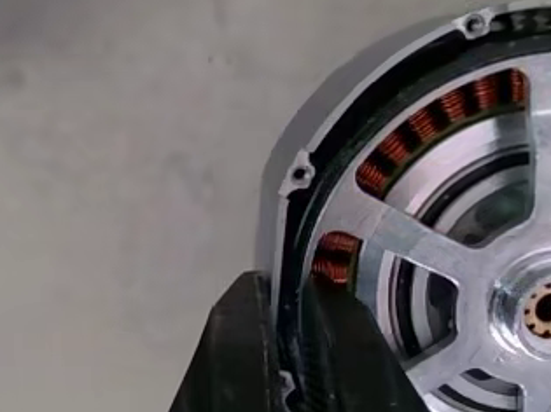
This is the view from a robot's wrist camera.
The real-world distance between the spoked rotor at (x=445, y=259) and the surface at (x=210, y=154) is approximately 11.9 cm.
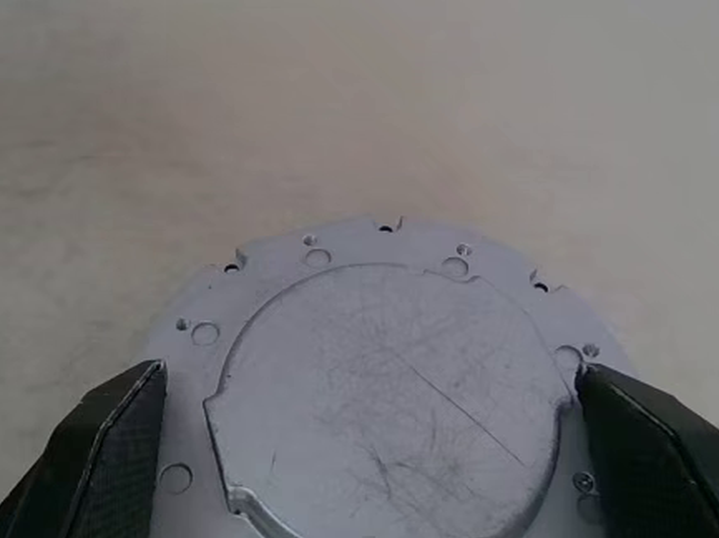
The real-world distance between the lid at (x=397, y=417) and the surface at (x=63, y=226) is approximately 11.3 cm.
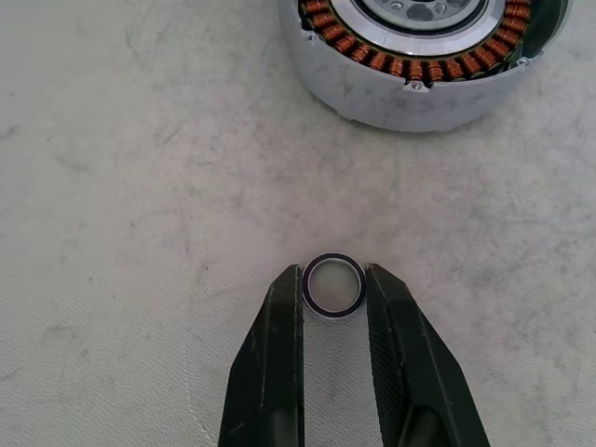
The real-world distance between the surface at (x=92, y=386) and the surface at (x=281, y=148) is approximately 8.7 cm.
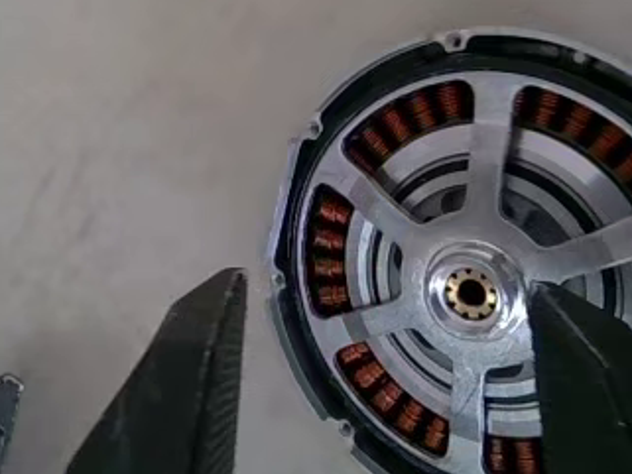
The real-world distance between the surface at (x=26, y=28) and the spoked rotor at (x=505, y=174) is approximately 14.7 cm.
